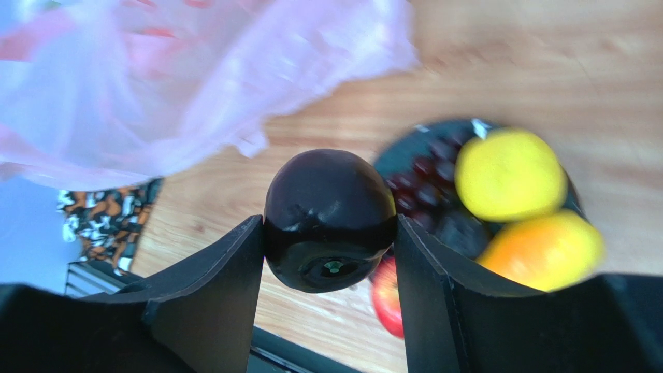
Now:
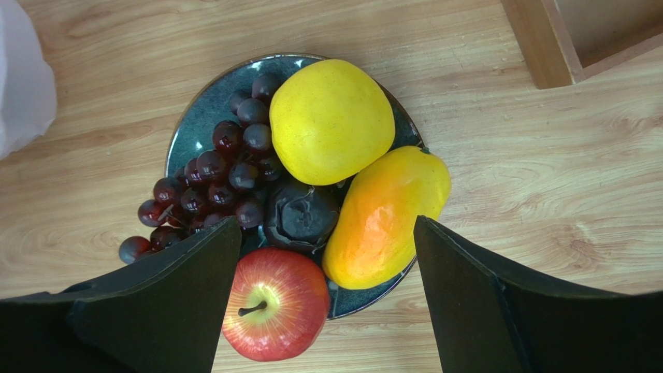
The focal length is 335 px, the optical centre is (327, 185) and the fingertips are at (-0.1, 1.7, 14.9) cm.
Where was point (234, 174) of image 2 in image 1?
[422, 192]
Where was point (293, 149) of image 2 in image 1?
[475, 189]
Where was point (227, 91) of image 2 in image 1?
[427, 135]
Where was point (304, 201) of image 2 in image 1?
[467, 227]
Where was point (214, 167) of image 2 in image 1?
[412, 182]
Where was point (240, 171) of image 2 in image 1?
[428, 191]
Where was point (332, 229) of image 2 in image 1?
[480, 258]
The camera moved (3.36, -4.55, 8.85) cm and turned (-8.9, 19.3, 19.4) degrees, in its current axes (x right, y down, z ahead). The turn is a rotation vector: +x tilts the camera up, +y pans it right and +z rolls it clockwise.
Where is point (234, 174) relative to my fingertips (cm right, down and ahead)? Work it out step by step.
Same point in image 1: (422, 192)
Lens distortion: small
With the camera's turn undone = (422, 192) rotated by (8.9, -19.3, -19.4) degrees = (297, 128)
Parallax in x = 297 − 234 = 63 px
Pixels from centre = 297 − 327 = -30 px
Depth = (focal length × move right − pixels from centre × move ahead) ÷ parallax = (335 × 3.36 − (-30) × 8.85) ÷ 63 = (1125.6 − (-265.5)) ÷ 63 = 1391.1 ÷ 63 = 22.1 cm
Right of the camera = (x − centre x) × depth ÷ focal length = (234 − 327) × 22.1 ÷ 335 = -6.1 cm
Down from the camera = (y − centre y) × depth ÷ focal length = (174 − 185) × 22.1 ÷ 335 = -0.7 cm
From the fingertips = (right, down, depth) − fingertips = (-6.1, -0.7, 22.1) − (-0.1, 1.7, 14.9) = (-6.0, -2.4, 7.2) cm
Between the fingers? no
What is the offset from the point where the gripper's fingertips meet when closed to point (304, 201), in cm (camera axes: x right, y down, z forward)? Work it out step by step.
Same point in image 1: (467, 227)
Lens distortion: small
With the camera's turn undone = (467, 227) rotated by (8.9, -19.3, -19.4) degrees = (346, 147)
Parallax in y = 147 − 201 = -54 px
Pixels from centre = 147 − 185 = -38 px
Depth = (focal length × move down − pixels from centre × move ahead) ÷ parallax = (335 × (-4.55) − (-38) × 8.85) ÷ (-54) = (-1524.25 − (-336.3)) ÷ (-54) = -1187.95 ÷ (-54) = 22.0 cm
Right of the camera = (x − centre x) × depth ÷ focal length = (304 − 327) × 22.0 ÷ 335 = -1.5 cm
Down from the camera = (y − centre y) × depth ÷ focal length = (201 − 185) × 22.0 ÷ 335 = 1.1 cm
From the fingertips = (right, down, depth) − fingertips = (-1.5, 1.1, 22.0) − (-0.1, 1.7, 14.9) = (-1.4, -0.6, 7.1) cm
Between the fingers? no
